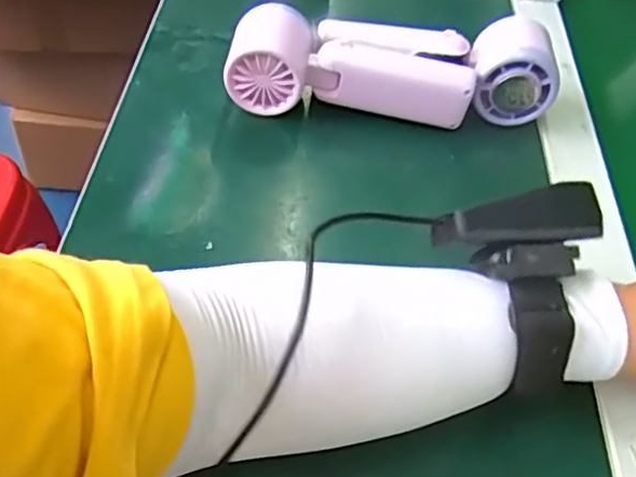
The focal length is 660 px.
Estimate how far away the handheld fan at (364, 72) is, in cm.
46.2
